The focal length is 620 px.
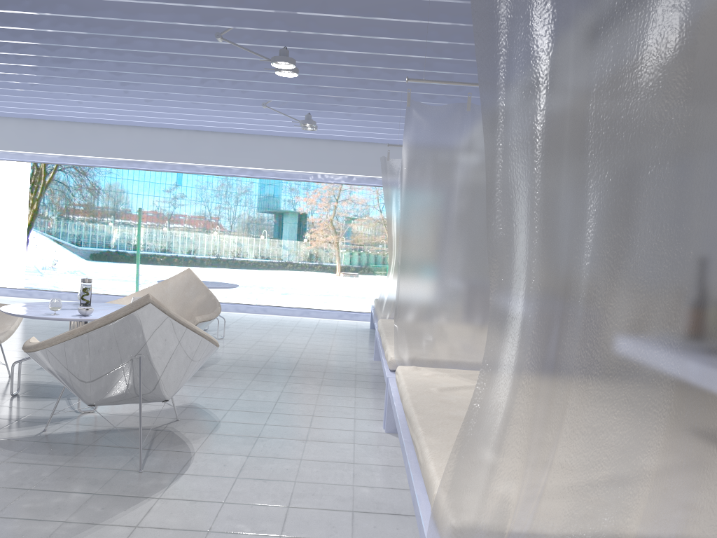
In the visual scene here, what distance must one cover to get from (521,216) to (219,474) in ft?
6.43

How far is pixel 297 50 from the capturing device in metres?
4.91

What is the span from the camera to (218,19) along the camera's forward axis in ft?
13.8

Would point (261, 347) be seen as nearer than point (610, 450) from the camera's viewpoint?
No

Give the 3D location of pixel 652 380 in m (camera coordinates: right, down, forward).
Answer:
(0.60, 0.23, 1.27)

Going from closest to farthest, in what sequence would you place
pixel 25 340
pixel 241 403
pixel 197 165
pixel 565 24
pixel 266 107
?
1. pixel 565 24
2. pixel 241 403
3. pixel 25 340
4. pixel 266 107
5. pixel 197 165

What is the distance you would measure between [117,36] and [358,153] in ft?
13.2

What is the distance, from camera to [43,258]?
33.7 feet

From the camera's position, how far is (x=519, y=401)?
125 cm

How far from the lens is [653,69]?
1.25 meters

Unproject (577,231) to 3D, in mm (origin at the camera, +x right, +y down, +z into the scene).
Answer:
(458, -78, 1299)

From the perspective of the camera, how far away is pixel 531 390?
1.25m

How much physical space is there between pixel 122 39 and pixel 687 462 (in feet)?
16.2

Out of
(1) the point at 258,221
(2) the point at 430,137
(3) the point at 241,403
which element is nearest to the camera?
(2) the point at 430,137

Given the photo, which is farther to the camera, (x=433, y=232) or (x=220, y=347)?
(x=220, y=347)

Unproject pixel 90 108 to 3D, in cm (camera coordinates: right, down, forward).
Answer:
(-332, -199, 771)

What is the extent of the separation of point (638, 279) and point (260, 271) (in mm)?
9273

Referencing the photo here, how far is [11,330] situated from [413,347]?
2615 mm

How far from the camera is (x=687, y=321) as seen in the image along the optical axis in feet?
4.15

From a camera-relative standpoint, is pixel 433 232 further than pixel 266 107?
No

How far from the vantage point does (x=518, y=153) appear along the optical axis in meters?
1.28

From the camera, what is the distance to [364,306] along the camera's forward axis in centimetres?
1031

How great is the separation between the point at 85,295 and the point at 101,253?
7084 mm
